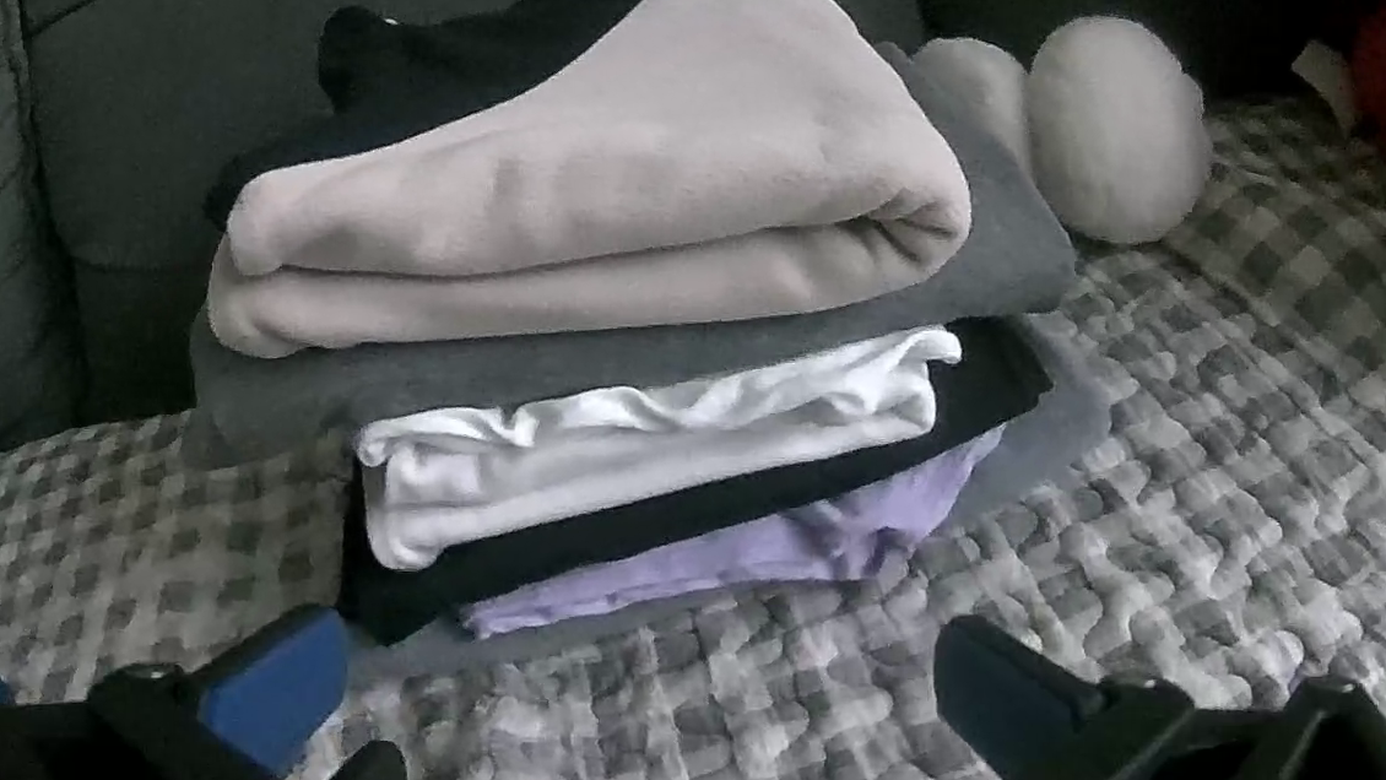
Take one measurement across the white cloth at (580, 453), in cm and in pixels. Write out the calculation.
True span ≈ 17.5 cm
Opposite edges: (365, 502), (929, 375)
Span in the image = √((929 - 365)² + (502 - 375)²) = 578 px
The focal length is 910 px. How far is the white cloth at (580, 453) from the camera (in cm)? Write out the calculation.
Depth = focal length · true span / span in the image = 910 · 17.5 / 578 = 27.6 cm
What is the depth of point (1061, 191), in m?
0.386
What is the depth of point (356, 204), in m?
0.208
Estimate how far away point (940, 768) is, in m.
0.234
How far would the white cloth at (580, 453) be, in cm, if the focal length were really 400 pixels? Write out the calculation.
Depth = focal length · true span / span in the image = 400 · 17.5 / 578 = 12.1 cm
